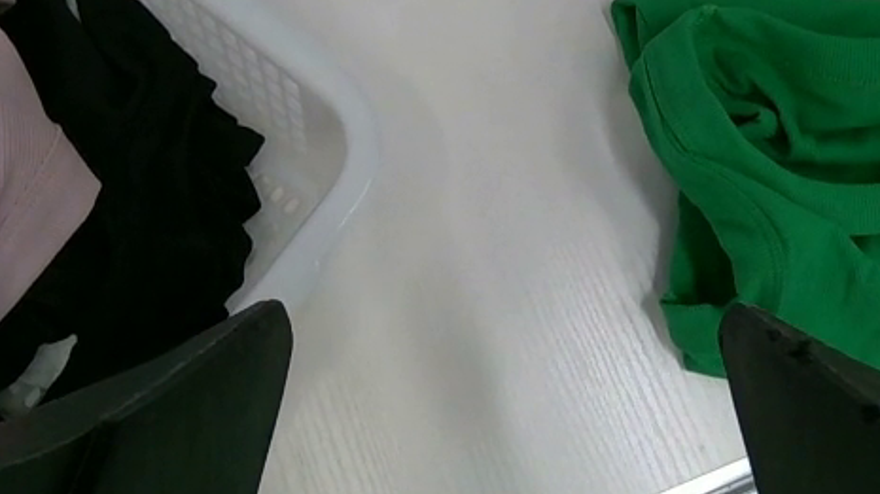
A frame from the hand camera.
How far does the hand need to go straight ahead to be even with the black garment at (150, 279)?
9.7 centimeters
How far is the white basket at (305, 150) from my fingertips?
21.5 centimeters
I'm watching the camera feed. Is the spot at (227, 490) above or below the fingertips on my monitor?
below
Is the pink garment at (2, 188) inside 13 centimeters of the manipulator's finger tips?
no
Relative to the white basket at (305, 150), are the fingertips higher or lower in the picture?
lower
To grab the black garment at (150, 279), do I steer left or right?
left
